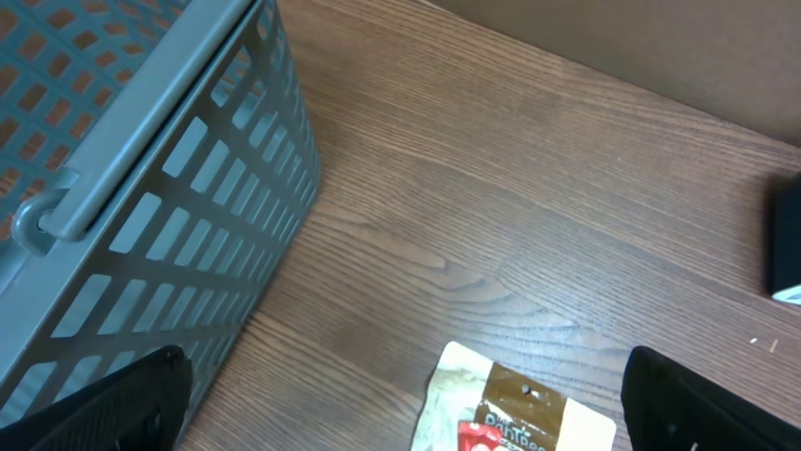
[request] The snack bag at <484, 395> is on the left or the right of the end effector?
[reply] Right, that's it.
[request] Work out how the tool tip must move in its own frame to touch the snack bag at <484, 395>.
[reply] It's 7.2 centimeters to the right, 21.2 centimeters down and 17.9 centimeters forward.
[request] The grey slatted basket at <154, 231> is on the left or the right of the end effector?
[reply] Left, that's it.
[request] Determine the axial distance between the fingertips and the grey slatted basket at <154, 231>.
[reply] Roughly 8.5 centimeters ahead of the tips.
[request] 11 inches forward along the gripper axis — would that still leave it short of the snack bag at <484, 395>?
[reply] Nope.
